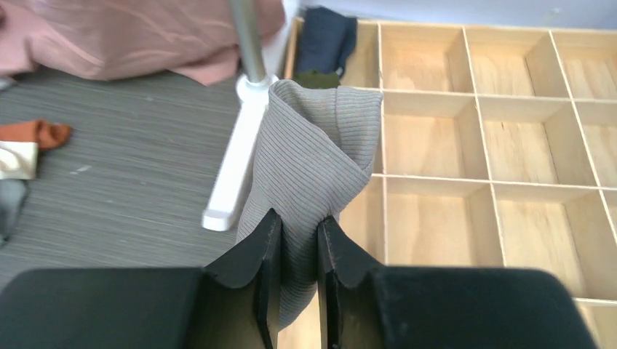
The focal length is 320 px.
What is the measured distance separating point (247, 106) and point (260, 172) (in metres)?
0.274

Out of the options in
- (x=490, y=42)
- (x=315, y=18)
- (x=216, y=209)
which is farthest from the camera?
(x=490, y=42)

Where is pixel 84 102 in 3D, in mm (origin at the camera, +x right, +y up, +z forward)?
(-298, 103, 421)

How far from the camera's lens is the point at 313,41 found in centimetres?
38.4

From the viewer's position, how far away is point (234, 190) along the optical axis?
0.349 m

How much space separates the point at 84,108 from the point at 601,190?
2.004 feet

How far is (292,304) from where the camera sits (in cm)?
13.3

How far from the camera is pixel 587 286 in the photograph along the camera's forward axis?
12.26 inches

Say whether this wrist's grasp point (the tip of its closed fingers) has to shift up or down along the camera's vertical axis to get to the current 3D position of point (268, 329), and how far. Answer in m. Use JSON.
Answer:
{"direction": "down", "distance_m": 0.021}

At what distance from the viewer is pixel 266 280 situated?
0.080 metres

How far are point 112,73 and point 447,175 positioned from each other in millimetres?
430

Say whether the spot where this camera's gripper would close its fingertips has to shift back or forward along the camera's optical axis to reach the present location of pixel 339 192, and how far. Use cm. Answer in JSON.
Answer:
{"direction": "back", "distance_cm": 2.7}

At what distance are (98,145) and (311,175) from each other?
1.251ft

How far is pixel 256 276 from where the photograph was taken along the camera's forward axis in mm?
72

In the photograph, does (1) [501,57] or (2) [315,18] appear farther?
(1) [501,57]

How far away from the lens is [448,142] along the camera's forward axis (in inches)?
15.24

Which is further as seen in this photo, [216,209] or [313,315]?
[216,209]

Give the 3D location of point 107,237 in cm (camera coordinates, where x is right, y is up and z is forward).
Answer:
(-22.1, -6.6, 35.0)

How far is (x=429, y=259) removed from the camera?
1.095 feet

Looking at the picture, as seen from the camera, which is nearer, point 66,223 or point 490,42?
point 66,223

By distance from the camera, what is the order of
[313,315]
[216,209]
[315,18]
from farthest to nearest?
[315,18]
[216,209]
[313,315]

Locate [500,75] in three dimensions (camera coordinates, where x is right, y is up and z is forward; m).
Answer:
(0.263, 0.139, 0.419)

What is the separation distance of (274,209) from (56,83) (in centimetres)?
47.4

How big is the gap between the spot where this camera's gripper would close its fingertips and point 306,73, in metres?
0.250

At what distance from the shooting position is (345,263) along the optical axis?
3.26 inches

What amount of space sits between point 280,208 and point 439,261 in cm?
26.6

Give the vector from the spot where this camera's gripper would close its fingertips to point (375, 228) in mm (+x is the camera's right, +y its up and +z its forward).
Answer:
(80, -36, 192)
